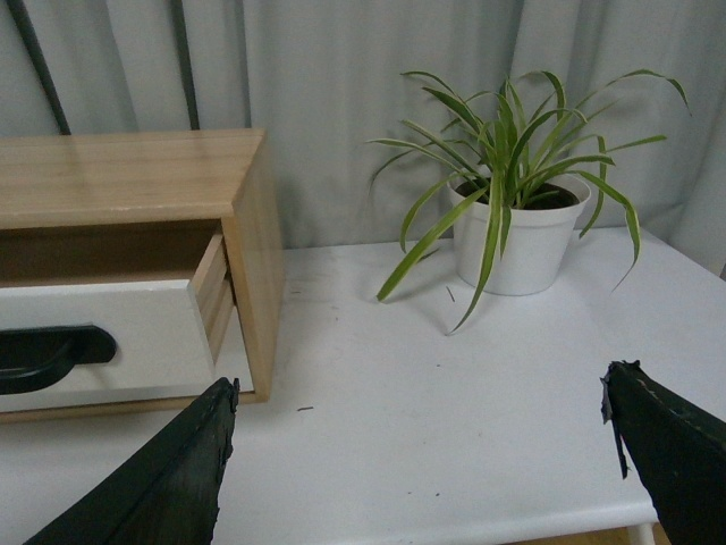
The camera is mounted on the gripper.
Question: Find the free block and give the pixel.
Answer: Not in view

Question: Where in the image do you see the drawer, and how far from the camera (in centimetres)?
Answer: (x=115, y=329), 26.2 centimeters

